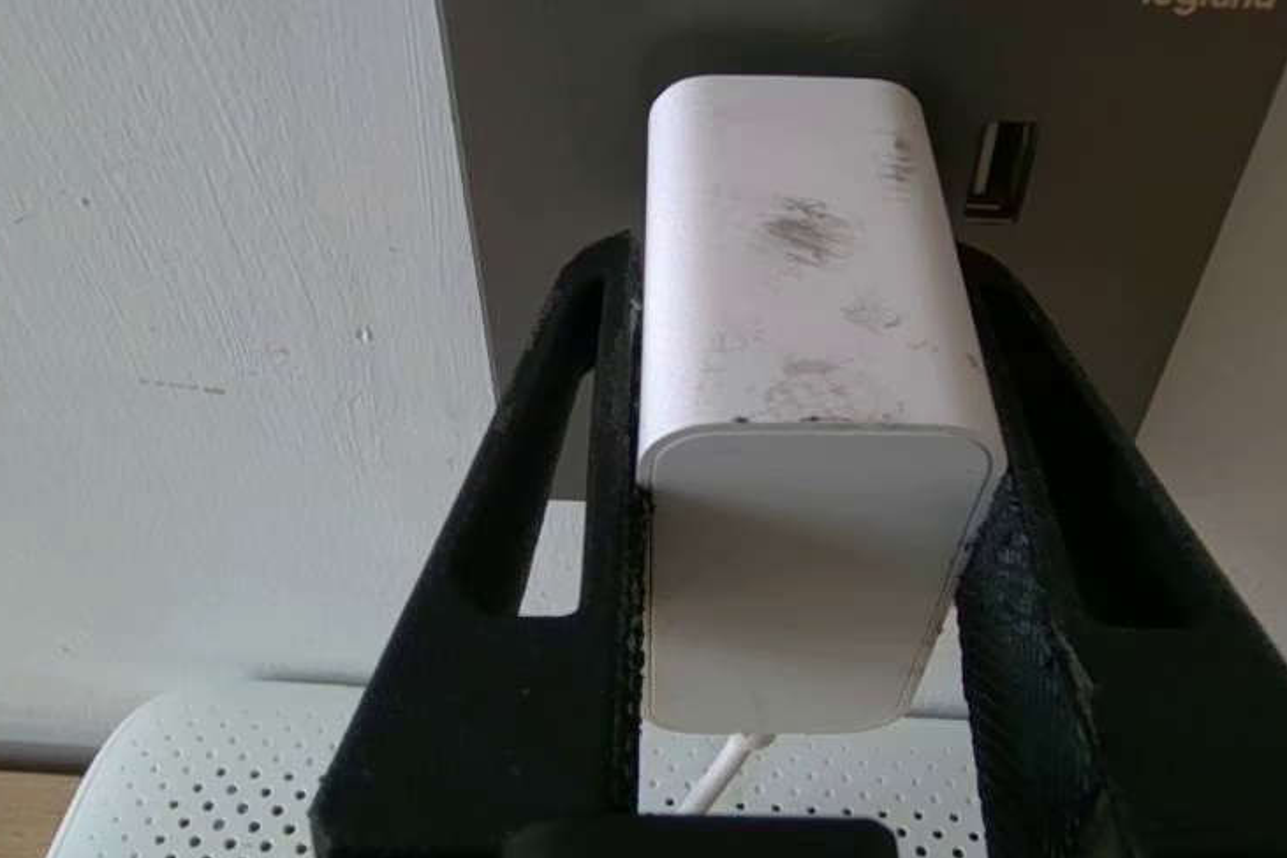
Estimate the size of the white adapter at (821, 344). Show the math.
Actual span ≈ 6.9 cm
Opposite edges: (821, 78), (821, 732)
Span in the image = 732 - 78 = 654 px
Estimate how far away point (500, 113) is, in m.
0.118
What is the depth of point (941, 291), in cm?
9.7
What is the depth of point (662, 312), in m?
0.097
